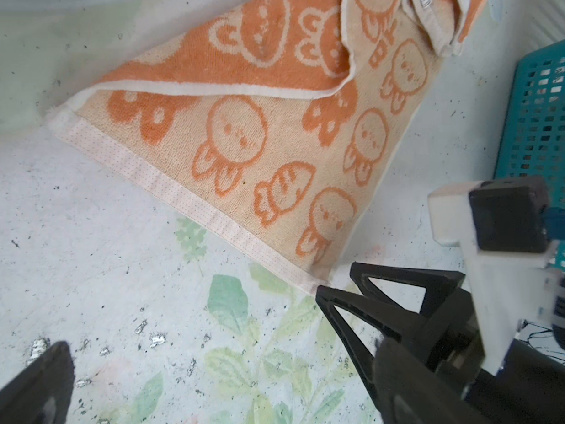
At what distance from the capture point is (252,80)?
206 millimetres

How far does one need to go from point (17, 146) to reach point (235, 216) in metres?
0.135

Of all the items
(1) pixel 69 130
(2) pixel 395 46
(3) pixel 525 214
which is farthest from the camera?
(2) pixel 395 46

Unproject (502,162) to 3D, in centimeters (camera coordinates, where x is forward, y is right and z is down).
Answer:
(45.2, 27.5, -6.3)

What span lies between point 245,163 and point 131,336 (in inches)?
5.18

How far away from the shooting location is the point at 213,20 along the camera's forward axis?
181 millimetres

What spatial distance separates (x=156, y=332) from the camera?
200 millimetres

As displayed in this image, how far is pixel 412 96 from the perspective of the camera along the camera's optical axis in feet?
1.065

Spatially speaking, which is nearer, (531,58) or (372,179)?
(372,179)

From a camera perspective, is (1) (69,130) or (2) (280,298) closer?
(1) (69,130)

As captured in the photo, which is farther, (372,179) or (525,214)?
(372,179)

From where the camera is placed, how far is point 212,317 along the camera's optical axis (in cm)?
22.7

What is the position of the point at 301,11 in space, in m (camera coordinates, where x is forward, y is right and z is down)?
(0.221, 0.012, -0.137)

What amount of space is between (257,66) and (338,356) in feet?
0.873

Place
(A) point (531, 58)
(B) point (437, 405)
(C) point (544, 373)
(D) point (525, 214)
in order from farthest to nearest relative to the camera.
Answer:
(A) point (531, 58) → (C) point (544, 373) → (D) point (525, 214) → (B) point (437, 405)

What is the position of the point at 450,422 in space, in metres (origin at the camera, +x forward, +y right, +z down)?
(0.077, 0.034, 0.041)

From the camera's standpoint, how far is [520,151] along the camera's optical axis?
43.6cm

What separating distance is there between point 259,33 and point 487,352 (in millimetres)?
221

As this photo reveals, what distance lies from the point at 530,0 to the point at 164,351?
0.572 meters

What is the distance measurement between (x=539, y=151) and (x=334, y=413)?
14.33 inches

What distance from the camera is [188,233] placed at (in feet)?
0.660

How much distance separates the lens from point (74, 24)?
0.447 ft

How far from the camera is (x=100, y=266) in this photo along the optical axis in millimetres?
169
